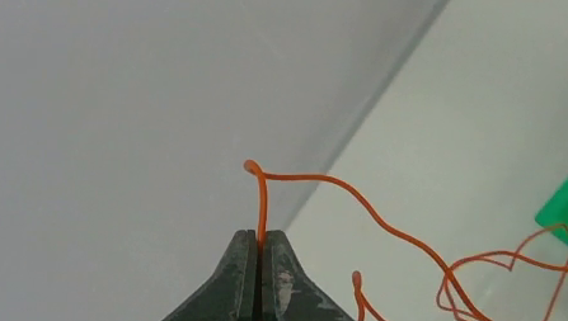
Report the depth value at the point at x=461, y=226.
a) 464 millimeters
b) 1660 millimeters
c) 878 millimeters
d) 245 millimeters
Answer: a
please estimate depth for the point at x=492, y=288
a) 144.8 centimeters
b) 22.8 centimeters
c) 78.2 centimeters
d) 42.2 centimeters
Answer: d
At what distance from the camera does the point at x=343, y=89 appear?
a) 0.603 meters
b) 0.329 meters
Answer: a
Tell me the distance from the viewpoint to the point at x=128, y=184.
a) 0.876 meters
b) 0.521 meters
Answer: b
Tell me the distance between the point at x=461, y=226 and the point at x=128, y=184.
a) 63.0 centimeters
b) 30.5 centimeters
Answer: b
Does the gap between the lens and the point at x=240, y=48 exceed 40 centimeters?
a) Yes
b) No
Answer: a
